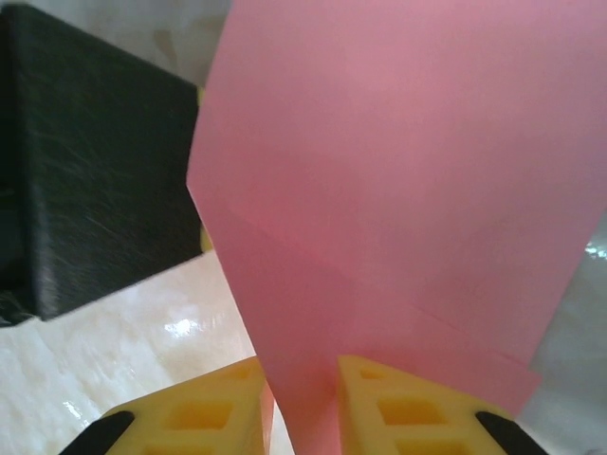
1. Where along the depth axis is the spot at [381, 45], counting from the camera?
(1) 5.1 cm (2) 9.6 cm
2
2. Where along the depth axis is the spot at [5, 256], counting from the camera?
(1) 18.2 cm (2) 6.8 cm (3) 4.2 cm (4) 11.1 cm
2
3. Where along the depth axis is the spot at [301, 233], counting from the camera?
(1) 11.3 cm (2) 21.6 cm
1
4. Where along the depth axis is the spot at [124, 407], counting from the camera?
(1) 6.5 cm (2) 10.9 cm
1
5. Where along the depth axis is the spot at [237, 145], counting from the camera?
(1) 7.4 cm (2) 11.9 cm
2
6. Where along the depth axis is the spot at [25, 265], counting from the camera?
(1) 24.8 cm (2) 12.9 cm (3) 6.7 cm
3
